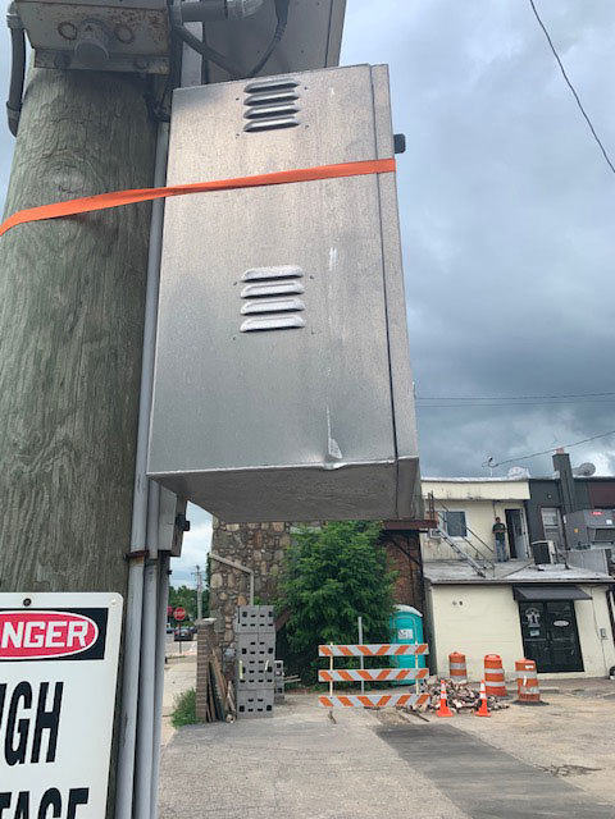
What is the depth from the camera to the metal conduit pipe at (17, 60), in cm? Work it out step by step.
Edge pixels: (14, 3), (13, 136)
Real size across the line of sight ≈ 34.1 cm
Apparent size = √((14 - 13)² + (136 - 3)²) = 133 px
Focal length ≈ 610 px
Distance from the camera = focal length · real size / apparent size = 610 · 34.1 / 133 = 156.4 cm
